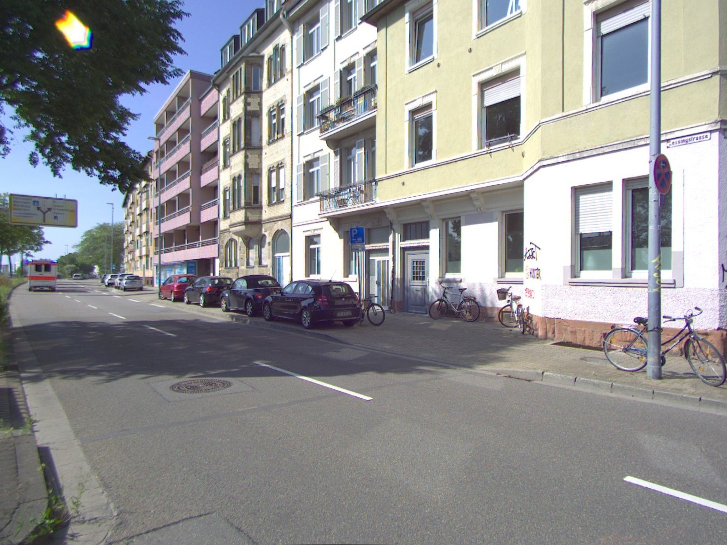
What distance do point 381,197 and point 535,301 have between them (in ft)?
24.4

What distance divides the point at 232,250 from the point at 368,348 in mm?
22078

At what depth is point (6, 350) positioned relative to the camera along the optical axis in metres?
7.94

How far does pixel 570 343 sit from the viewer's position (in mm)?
10033

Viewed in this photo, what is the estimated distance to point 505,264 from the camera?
14470mm

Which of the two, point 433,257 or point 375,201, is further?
point 375,201

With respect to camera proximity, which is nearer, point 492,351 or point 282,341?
point 492,351

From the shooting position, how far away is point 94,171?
14067 mm

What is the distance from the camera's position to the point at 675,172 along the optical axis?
8.89 metres

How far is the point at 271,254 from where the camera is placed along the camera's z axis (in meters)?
25.6

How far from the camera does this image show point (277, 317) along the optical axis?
15498 millimetres

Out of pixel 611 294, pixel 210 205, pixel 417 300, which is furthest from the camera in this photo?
pixel 210 205

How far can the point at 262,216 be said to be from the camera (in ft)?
85.6

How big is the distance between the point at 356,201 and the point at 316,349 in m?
8.78

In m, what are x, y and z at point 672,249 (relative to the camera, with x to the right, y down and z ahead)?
(5.93, -0.42, 8.92)

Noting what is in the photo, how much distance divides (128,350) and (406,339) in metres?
6.23

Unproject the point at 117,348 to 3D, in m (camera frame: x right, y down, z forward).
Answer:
(-5.12, 1.51, 9.04)

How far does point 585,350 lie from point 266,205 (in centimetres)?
2021

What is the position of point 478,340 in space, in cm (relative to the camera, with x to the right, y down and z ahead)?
(267, 153, 1057)

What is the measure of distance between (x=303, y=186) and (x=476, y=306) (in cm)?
1192

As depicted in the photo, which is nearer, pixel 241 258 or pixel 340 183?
pixel 340 183

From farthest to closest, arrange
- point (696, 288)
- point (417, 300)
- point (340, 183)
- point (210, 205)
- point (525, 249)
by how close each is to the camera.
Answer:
1. point (210, 205)
2. point (340, 183)
3. point (417, 300)
4. point (525, 249)
5. point (696, 288)

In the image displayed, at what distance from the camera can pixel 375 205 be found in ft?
57.9
